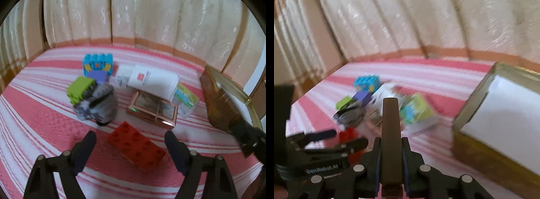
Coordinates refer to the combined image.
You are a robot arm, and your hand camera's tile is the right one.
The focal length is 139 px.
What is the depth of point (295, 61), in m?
1.077
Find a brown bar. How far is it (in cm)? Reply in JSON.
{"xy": [391, 130], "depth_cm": 11.3}
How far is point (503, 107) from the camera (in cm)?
17.1
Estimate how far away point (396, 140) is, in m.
0.106
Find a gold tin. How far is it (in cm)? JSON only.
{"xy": [500, 142], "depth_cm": 13.4}
